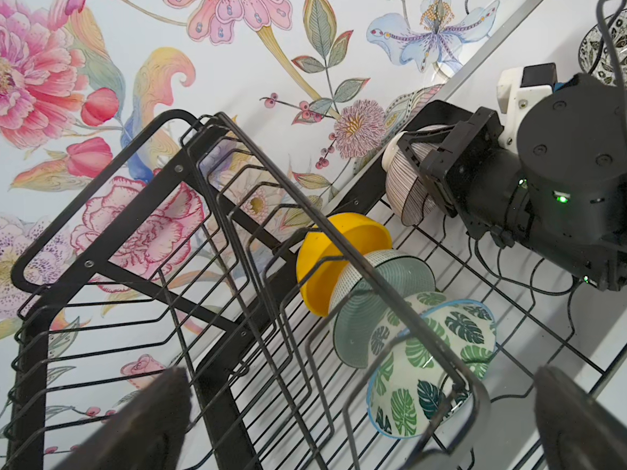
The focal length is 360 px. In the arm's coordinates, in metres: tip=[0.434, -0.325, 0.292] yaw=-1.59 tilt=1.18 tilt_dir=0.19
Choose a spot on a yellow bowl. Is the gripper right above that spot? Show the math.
Yellow bowl: at (365, 233)
Where the gripper would land: (509, 453)
Gap right in the picture ≈ -0.081 m
Gap up in the picture ≈ 0.165 m
Picture right, in the arm's axes = (cos(yaw), sin(yaw)) = (cos(-1.59), sin(-1.59)) = (-0.019, -1.000)
Picture up, in the arm's axes = (-sin(yaw), cos(yaw)) = (1.000, -0.019)
Move = gap right · picture right + gap up · picture up = -0.081 · (-0.019, -1.000) + 0.165 · (1.000, -0.019) = (0.167, 0.078) m
Target = tip + move = (0.434, -0.325) + (0.167, 0.078) = (0.601, -0.247) m
Length of the move = √(0.167² + 0.078²) = 0.184 m
Lined up (within 0.02 m)? 0.184 ≥ 0.02, so no
